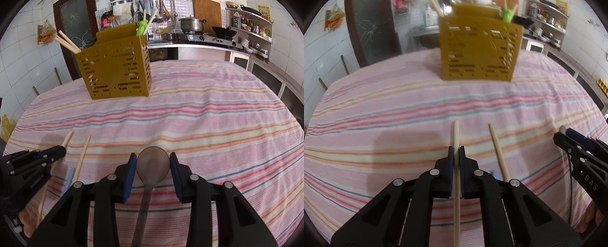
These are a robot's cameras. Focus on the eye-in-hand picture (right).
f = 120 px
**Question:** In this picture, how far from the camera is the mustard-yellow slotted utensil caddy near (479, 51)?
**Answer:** 7.1 in

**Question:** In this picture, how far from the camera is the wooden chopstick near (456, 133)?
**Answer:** 5.7 in

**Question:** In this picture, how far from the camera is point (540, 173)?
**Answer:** 4.3 in

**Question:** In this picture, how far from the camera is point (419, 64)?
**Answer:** 10.5 in

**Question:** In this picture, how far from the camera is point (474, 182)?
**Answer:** 2.7 in

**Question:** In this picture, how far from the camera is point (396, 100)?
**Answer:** 7.4 in

